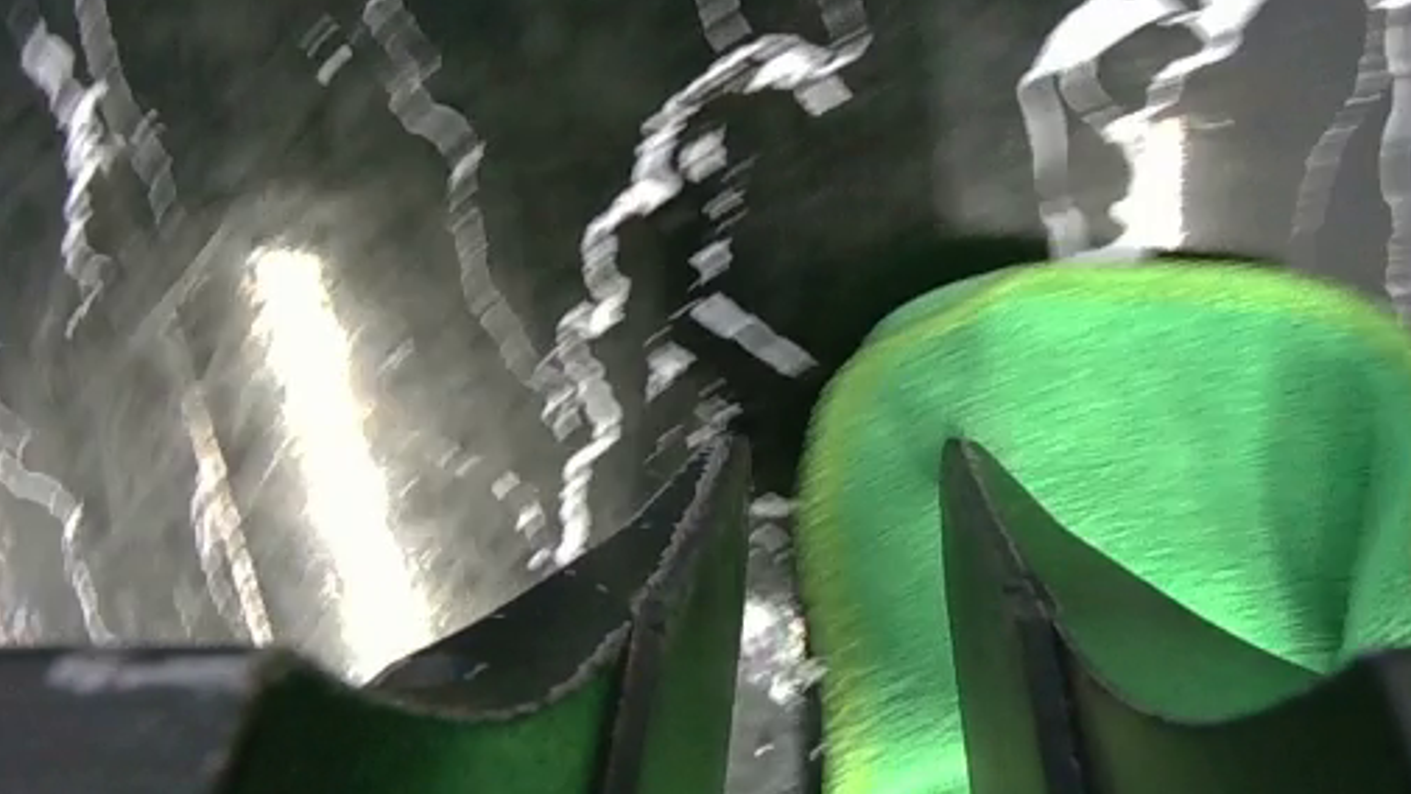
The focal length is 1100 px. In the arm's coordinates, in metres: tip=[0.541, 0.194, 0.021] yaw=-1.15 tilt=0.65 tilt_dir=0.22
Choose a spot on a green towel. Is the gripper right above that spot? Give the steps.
Green towel: pixel (1342, 493)
Spot straight below the gripper: (839, 462)
Offset right in the image ≈ 0.074 m
Offset up in the image ≈ -0.008 m
Image right, in the arm's axes = (cos(yaw), sin(yaw)) = (cos(-1.15), sin(-1.15)) = (0.408, -0.913)
Image up, in the arm's axes = (-sin(yaw), cos(yaw)) = (0.913, 0.408)
Move = offset right × image right + offset up × image up = 0.074 × (0.408, -0.913) + (-0.008) × (0.913, 0.408) = (0.023, -0.071) m
New position = tip + move = (0.541, 0.194) + (0.023, -0.071) = (0.564, 0.123) m
Distance to move = √(0.023² + (-0.071)²) = 0.075 m
Lined up (within 0.02 m)? 0.075 ≥ 0.02, so no
